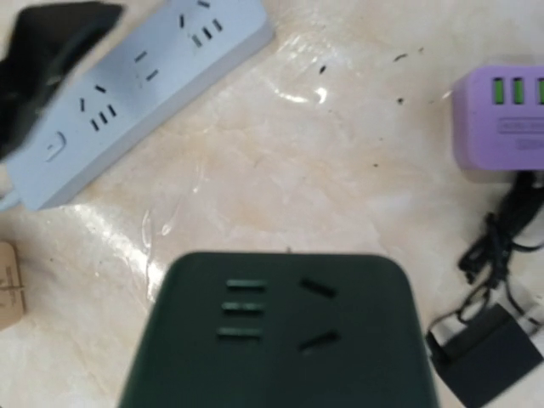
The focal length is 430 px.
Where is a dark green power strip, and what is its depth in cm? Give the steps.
Pixel: (280, 331)
Endpoints: (145, 329), (420, 329)
Size in the image = 420 − 145 = 275 px
Real size ≈ 5.1 cm
Distance = focal length × real size ÷ size in the image = 430 × 5.1 ÷ 275 = 8.0 cm
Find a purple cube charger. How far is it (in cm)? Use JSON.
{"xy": [501, 127], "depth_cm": 18.2}
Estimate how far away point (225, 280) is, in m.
0.089
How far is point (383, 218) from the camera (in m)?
0.226
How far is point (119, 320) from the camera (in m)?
0.260
